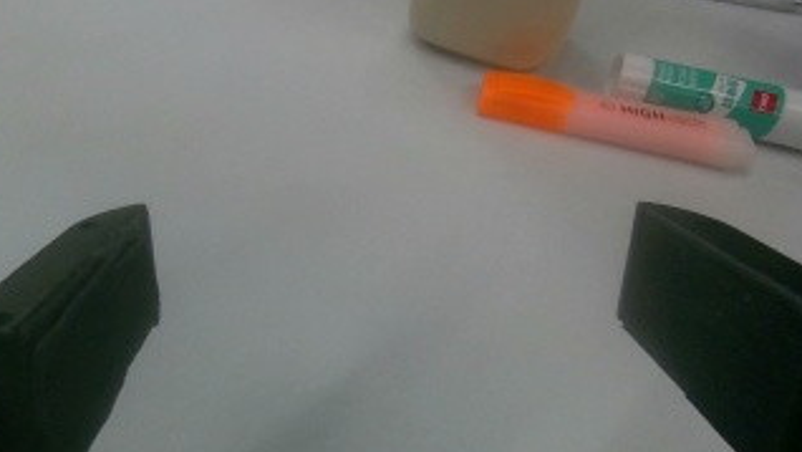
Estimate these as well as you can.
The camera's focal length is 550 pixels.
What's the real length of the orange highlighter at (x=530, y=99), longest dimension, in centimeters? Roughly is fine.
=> 12 cm.
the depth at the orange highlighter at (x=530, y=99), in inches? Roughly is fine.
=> 10 in.
